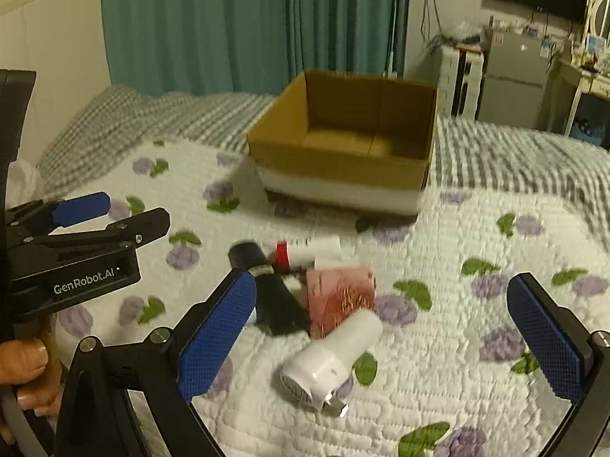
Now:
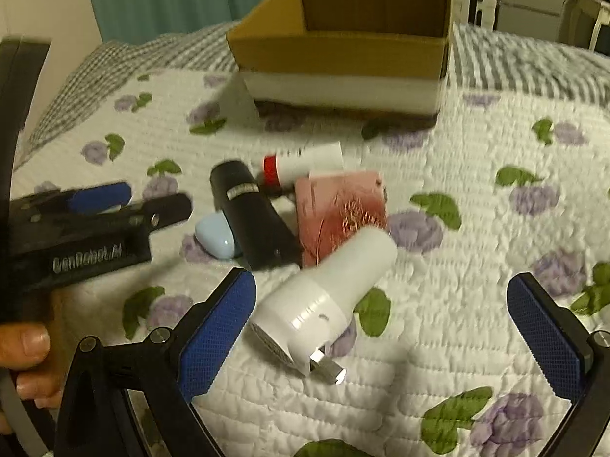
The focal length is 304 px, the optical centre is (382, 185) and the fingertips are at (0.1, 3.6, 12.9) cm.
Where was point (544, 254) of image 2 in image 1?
[493, 330]
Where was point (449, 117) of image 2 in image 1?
[428, 214]
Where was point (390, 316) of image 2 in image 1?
[377, 371]
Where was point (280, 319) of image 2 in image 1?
[304, 371]
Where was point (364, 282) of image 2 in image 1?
[359, 348]
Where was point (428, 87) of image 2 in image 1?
[411, 195]
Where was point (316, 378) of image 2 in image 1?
[325, 413]
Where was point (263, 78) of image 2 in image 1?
[275, 175]
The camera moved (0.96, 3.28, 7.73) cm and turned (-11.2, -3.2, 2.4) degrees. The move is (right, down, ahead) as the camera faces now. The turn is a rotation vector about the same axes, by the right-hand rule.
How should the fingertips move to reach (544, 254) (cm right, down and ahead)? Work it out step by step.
Match in image 1: (493, 330)
Lens distortion: large, but it has little effect on this depth
Without the rotation = (493, 330) rotated by (11.2, 3.2, -2.4) degrees = (509, 260)
Disparity in x = 509 − 544 = -35 px
Pixels from centre = 509 − 382 = 127 px
Depth = (focal length × move right − pixels from centre × move ahead) / disparity = (304 × 0.96 − 127 × 7.73) / (-35) = (291.84 − 981.71) / (-35) = -689.87 / (-35) = 19.7 cm
Right of the camera ≈ 11.9 cm
Down from the camera ≈ 5.1 cm
Offset = (right, down, depth) − fingertips = (11.9, 5.1, 19.7) − (0.1, 3.6, 12.9) = (11.8, 1.5, 6.8) cm
Would closing now pinch that exact spot? no
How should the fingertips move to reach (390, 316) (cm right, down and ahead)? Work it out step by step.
Match in image 1: (377, 371)
Lens distortion: too large to triangulate
Depth ≈ 17.3 cm
Right of the camera ≈ 0.5 cm
Down from the camera ≈ 8.0 cm
Offset = (right, down, depth) − fingertips = (0.5, 8.0, 17.3) − (0.1, 3.6, 12.9) = (0.4, 4.4, 4.4) cm
Would closing now pinch that exact spot? no
